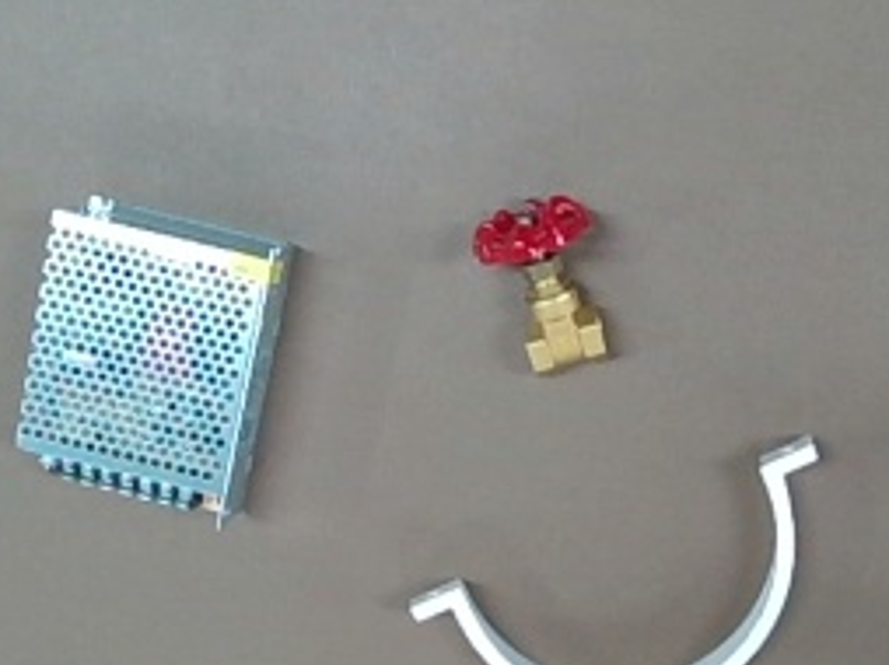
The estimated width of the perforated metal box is 106 millimetres.
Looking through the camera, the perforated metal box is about 597 millimetres away.
